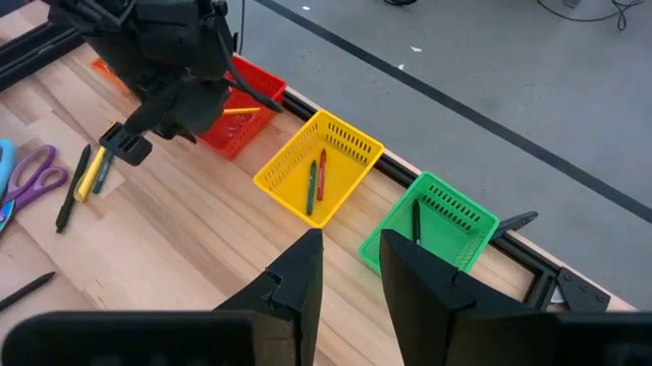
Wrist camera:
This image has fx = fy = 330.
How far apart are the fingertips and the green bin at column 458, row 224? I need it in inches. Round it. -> 15 inches
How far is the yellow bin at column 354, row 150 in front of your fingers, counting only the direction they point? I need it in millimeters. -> 389 millimeters
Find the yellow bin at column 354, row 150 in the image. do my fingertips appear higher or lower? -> lower
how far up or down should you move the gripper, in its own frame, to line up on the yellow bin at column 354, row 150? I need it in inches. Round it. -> 3 inches down
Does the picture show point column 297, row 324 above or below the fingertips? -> below
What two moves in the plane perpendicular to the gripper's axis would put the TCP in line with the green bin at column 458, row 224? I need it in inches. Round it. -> 7 inches right, 6 inches down
